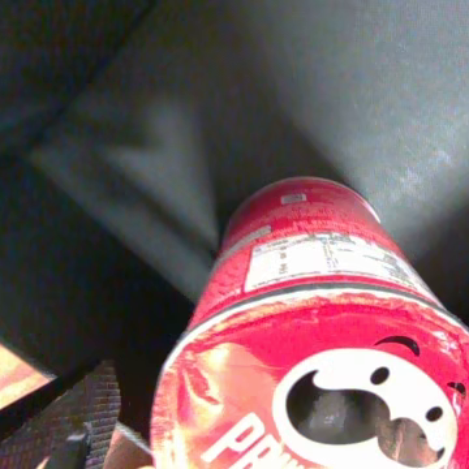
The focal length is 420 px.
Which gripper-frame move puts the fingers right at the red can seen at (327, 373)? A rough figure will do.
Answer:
right: 6 mm, up: 20 mm, back: 17 mm
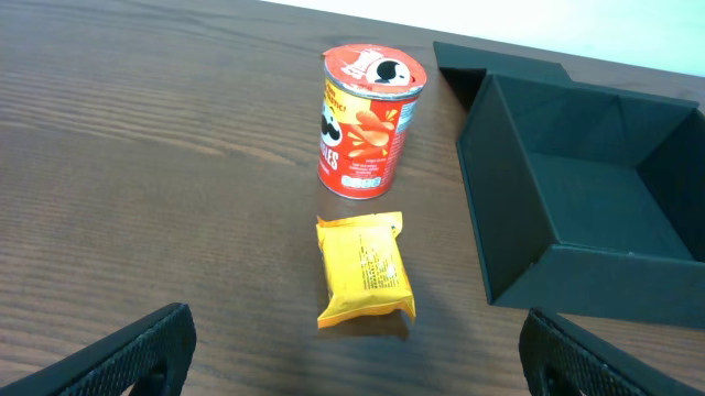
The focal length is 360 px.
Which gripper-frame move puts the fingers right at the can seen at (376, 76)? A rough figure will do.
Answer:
right: 14 mm, up: 40 mm, forward: 181 mm
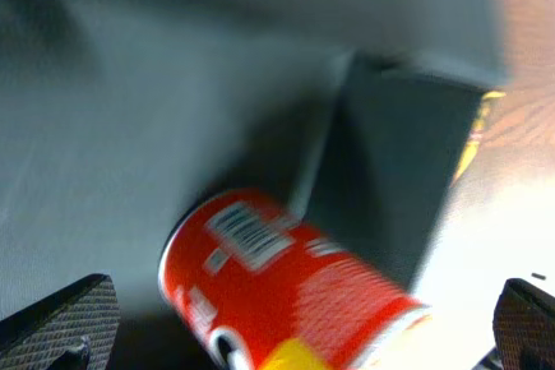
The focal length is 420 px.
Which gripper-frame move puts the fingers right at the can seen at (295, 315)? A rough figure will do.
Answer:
left: 2 mm, down: 41 mm, forward: 32 mm
